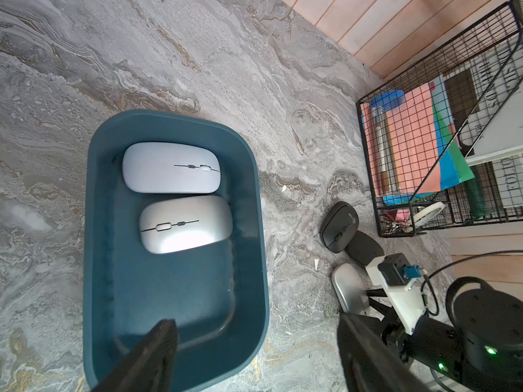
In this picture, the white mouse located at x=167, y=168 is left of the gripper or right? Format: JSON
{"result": "left"}

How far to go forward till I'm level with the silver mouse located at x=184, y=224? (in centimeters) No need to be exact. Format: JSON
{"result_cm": 15}

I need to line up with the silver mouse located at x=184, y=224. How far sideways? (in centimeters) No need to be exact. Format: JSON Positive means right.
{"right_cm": -8}

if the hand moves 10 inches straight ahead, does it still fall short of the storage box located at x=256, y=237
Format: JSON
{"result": false}

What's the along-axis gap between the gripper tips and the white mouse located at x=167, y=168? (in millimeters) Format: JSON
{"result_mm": 179}

